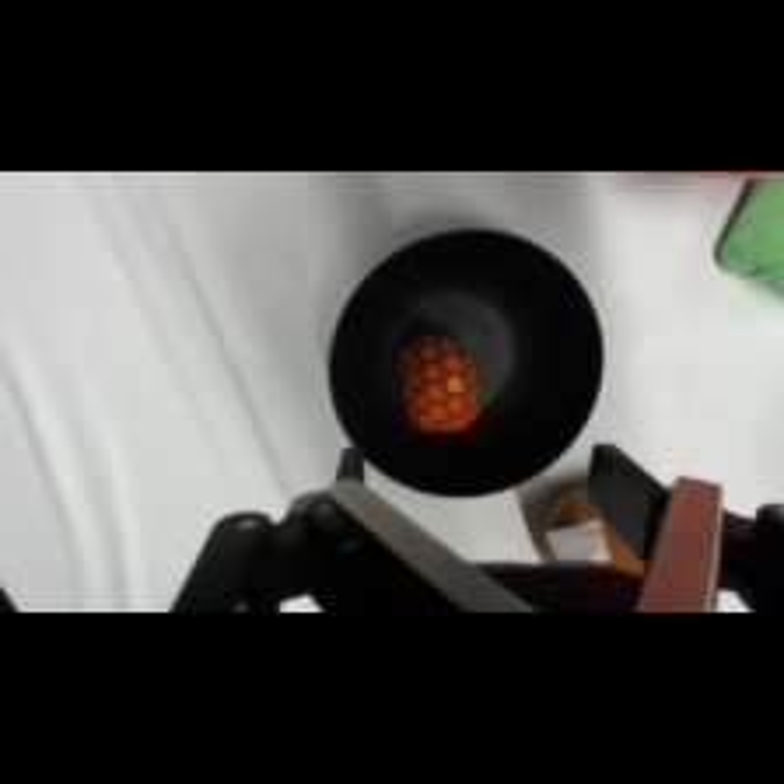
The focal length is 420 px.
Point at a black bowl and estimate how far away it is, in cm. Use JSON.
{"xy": [533, 334], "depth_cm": 31.2}
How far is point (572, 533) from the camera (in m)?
0.289
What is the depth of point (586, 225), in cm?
31.0
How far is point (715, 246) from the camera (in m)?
0.315
